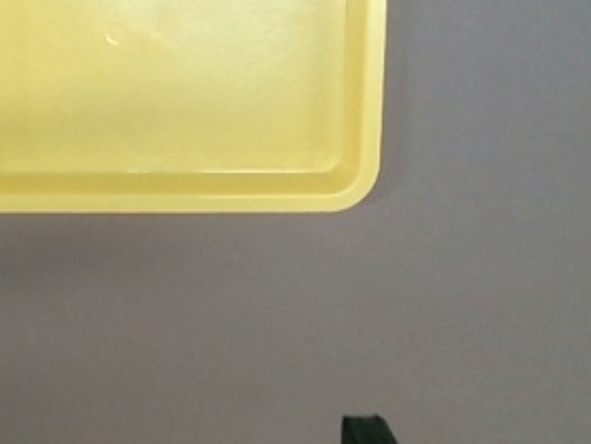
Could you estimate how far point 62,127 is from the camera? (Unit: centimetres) I'd estimate 61.3 centimetres.
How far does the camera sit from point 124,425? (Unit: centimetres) Its depth is about 69.0 centimetres.
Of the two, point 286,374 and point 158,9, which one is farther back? The more distant is point 286,374.
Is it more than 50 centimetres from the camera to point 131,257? yes
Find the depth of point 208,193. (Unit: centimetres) It's roughly 62.1 centimetres from the lens.
